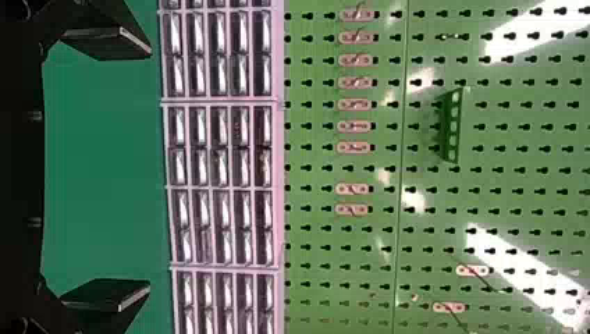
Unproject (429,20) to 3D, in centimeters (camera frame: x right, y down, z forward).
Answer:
(29.5, -33.3, 66.3)

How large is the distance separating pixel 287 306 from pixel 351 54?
2.090 ft

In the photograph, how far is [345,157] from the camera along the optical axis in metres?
0.714

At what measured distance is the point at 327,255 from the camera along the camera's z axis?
29.34 inches

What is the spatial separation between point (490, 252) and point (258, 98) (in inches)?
26.09

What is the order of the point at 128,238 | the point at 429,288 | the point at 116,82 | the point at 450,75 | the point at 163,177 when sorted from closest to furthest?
the point at 116,82
the point at 128,238
the point at 163,177
the point at 450,75
the point at 429,288

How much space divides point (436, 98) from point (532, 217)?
14.28 inches

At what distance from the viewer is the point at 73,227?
0.385 m

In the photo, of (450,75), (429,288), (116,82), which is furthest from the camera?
(429,288)

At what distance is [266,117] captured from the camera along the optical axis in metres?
0.564

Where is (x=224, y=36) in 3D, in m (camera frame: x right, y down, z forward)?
(-0.132, -0.244, 0.549)

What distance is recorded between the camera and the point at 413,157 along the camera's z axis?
0.703 metres

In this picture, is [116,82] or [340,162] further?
[340,162]

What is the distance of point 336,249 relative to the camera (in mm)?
742

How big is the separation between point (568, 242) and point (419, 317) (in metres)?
0.389

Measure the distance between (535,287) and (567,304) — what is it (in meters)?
0.085

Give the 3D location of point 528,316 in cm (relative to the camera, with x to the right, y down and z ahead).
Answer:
(56.5, 35.9, 72.5)

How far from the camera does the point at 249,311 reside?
0.627m

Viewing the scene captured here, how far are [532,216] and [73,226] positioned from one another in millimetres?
899

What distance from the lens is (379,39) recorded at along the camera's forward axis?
0.675 metres

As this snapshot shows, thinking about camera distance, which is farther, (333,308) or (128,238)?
(333,308)

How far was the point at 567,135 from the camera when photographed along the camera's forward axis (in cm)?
67.1

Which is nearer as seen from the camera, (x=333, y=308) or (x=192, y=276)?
(x=192, y=276)
